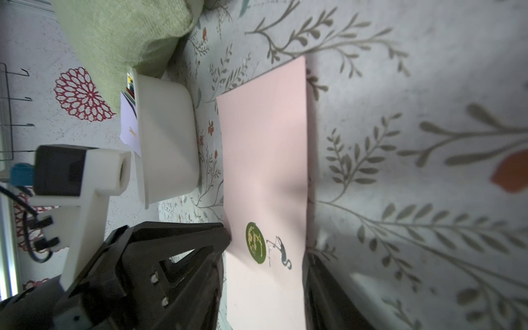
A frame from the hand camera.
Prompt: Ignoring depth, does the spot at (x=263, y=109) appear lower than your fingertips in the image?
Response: No

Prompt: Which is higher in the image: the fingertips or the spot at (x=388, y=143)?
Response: The spot at (x=388, y=143)

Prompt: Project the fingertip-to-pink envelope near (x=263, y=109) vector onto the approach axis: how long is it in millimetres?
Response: Around 63 millimetres

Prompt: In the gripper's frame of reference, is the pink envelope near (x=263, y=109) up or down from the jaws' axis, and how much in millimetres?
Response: 62 millimetres up

